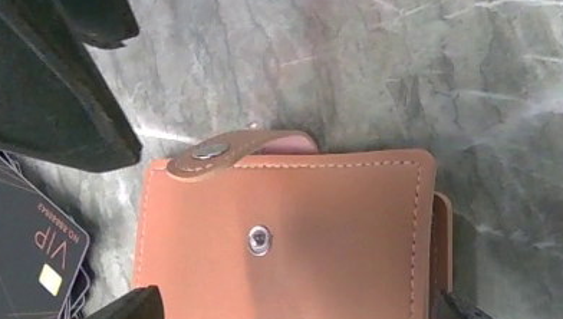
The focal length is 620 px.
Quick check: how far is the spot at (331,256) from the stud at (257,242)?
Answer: 2.4 cm
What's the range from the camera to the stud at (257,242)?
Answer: 17.9 cm
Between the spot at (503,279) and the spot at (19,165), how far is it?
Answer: 19.6 cm
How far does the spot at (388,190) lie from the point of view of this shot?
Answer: 15.8 cm
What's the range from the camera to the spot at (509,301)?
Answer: 16.0 cm
